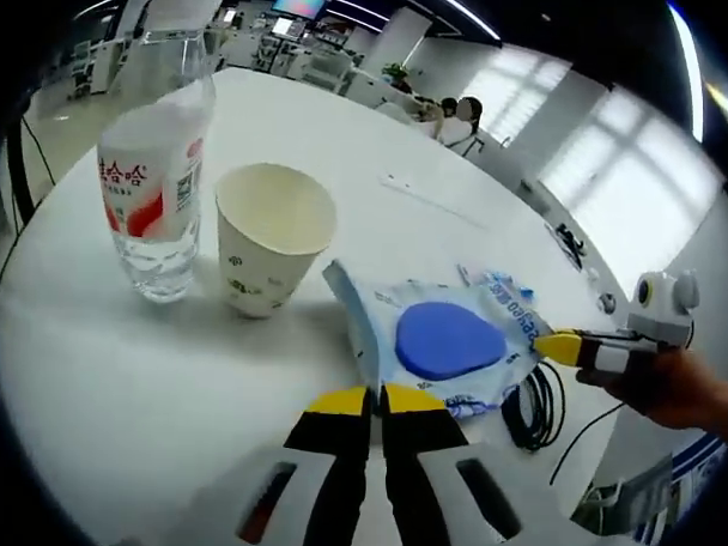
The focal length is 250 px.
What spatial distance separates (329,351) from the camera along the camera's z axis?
174mm

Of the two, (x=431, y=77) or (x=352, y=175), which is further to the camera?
(x=431, y=77)

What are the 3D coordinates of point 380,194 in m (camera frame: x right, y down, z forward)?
(0.023, -0.114, 0.357)

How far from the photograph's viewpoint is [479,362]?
0.560 ft

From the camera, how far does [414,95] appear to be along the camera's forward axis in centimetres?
282.7

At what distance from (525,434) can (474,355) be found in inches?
4.90

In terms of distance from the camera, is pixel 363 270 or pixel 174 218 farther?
pixel 363 270

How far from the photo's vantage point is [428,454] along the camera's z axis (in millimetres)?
55

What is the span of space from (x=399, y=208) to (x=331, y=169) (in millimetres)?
114

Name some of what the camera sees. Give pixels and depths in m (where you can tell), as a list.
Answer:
- clear water bottle (156,186)
- paper cup (270,254): 0.104 m
- coiled black cable (535,410)

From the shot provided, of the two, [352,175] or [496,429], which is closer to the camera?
[496,429]

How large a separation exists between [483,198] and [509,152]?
9.433ft

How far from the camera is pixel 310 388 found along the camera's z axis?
0.493 feet

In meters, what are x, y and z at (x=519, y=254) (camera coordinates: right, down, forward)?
(0.371, -0.045, 0.526)

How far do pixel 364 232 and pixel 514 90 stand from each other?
13.597 feet

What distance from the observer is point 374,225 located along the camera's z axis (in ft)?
0.982

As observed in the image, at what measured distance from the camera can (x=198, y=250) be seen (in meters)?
0.169

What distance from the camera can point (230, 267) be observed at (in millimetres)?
122
